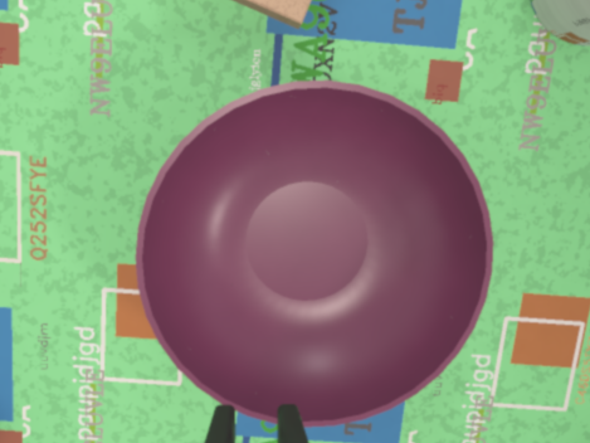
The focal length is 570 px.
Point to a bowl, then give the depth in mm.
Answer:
[315,252], 298 mm

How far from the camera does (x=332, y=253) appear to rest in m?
0.30

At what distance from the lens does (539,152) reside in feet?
0.98

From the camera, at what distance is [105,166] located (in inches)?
11.29

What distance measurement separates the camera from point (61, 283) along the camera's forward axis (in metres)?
0.30

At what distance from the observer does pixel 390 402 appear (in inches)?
10.64

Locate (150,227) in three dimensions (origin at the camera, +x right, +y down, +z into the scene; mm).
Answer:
(-65, 3, 253)

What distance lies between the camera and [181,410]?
0.32 metres

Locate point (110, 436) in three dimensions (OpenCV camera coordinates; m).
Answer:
(-0.104, 0.121, 0.316)

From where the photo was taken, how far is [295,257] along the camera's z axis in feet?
0.98

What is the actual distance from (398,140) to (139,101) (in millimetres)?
128

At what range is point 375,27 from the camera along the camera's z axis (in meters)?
0.28
